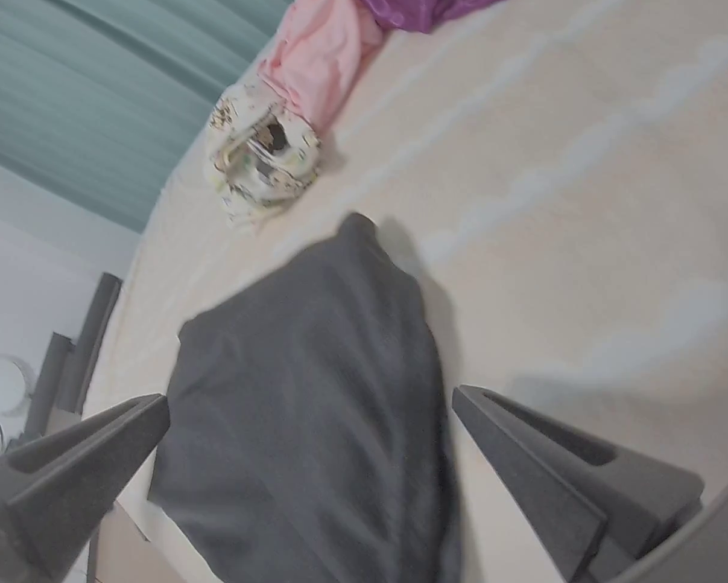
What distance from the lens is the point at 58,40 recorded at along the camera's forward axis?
819 mm

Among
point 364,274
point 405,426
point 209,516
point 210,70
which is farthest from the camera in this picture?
point 210,70

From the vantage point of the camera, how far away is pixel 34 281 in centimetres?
174.1

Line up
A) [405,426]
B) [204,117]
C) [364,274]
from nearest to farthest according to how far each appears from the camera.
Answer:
[405,426] < [364,274] < [204,117]

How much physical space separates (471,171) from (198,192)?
68.5cm

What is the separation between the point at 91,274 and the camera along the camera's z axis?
209.0 cm

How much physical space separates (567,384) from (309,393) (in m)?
0.111

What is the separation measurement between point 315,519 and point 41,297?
10.241ft

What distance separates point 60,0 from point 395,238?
2.087 m

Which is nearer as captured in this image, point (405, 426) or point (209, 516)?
point (405, 426)

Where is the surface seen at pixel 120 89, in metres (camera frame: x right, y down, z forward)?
(-1.378, -1.147, 1.205)

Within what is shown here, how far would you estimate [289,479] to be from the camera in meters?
0.138

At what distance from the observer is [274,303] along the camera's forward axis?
7.69 inches

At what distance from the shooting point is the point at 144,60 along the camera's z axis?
1105 millimetres

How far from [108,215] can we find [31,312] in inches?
43.41

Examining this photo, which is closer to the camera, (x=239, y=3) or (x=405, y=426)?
(x=405, y=426)

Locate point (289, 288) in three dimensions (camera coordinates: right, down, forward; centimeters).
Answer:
(-4.6, -0.1, 18.9)

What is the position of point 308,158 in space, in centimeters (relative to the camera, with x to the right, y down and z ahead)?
(-4.4, -11.0, 24.2)

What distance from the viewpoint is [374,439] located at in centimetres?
13.0

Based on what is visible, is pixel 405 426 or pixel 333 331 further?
pixel 333 331

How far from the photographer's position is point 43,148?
138.0 cm

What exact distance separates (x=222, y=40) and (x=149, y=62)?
0.445 metres

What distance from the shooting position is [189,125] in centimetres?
153.7
